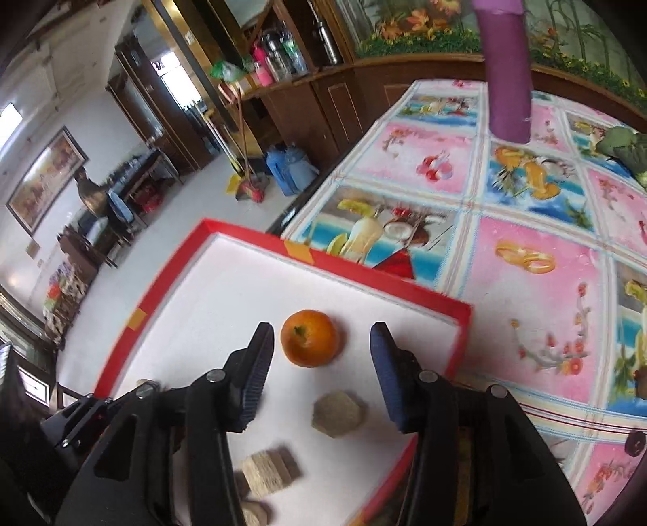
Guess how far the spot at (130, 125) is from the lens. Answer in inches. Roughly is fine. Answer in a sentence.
In camera coordinates, the spot at (130, 125) has a depth of 118 in.
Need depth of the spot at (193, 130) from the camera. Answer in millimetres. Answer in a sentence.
From where the picture was taken, the spot at (193, 130) is about 2868 mm away.
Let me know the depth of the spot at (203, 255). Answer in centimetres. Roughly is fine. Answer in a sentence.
The spot at (203, 255) sits 26 cm from the camera.
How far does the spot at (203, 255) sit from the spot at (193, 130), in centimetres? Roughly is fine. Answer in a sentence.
The spot at (193, 130) and the spot at (203, 255) sit about 368 cm from each other.
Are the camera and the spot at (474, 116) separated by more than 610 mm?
nope
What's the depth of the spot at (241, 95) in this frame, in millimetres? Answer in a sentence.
In this image, the depth of the spot at (241, 95) is roughly 1377 mm.
